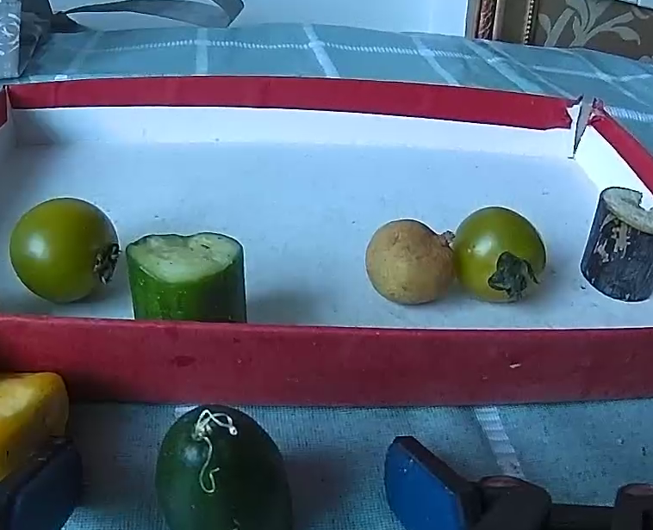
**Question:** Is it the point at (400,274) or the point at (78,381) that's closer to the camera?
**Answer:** the point at (78,381)

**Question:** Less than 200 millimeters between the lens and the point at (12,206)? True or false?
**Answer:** false

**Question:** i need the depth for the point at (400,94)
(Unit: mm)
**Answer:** 323 millimeters

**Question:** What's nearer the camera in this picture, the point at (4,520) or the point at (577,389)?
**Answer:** the point at (4,520)

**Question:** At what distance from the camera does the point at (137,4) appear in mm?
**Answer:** 491 millimeters

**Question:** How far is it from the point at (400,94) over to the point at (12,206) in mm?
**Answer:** 196 millimeters

